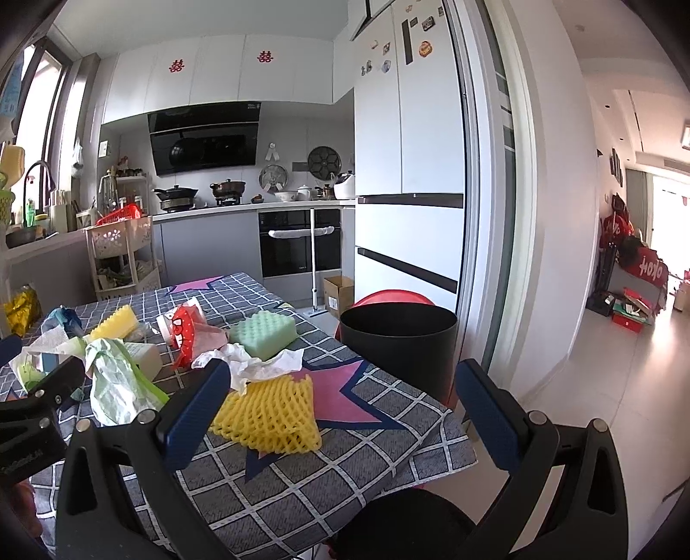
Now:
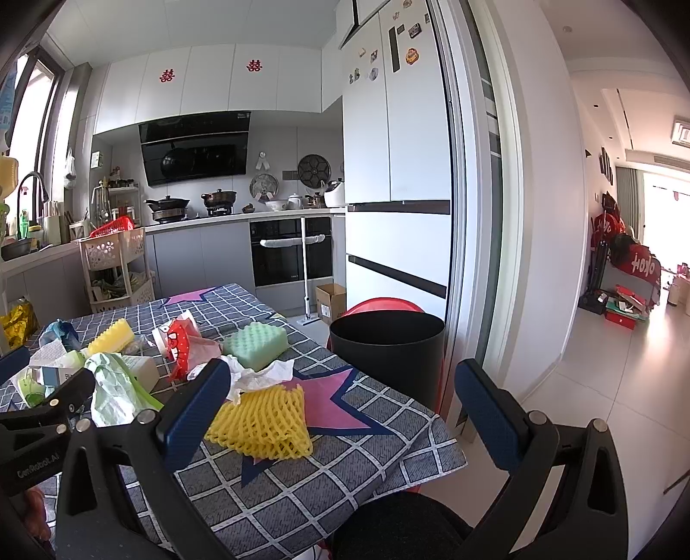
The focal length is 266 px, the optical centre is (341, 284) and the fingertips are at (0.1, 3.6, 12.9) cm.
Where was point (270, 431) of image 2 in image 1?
[277, 423]
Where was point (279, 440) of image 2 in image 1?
[286, 433]
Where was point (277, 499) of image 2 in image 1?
[282, 495]
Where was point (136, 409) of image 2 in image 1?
[137, 398]
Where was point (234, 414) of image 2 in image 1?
[240, 405]
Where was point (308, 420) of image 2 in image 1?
[317, 413]
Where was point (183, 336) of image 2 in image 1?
[189, 323]
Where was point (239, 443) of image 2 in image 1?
[244, 435]
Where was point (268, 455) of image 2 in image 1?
[274, 449]
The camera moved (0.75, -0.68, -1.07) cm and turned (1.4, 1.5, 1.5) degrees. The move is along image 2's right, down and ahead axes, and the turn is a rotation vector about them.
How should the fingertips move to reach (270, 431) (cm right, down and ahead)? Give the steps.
In image 1: (277, 423)
Lens distortion: too large to triangulate
Estimated depth ≈ 22.0 cm
Right of the camera ≈ -6.8 cm
Down from the camera ≈ 14.1 cm
From the fingertips = (right, down, depth) − fingertips = (-6.8, 14.1, 22.0) − (0.1, 3.6, 12.9) = (-6.9, 10.5, 9.1) cm
Would the fingertips close on that exact spot? no
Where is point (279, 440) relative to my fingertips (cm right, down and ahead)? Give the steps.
In image 1: (286, 433)
Lens distortion: too large to triangulate
Estimated depth ≈ 21.1 cm
Right of the camera ≈ -5.7 cm
Down from the camera ≈ 14.5 cm
From the fingertips = (right, down, depth) − fingertips = (-5.7, 14.5, 21.1) − (0.1, 3.6, 12.9) = (-5.8, 10.9, 8.2) cm
Would the fingertips close on that exact spot? no
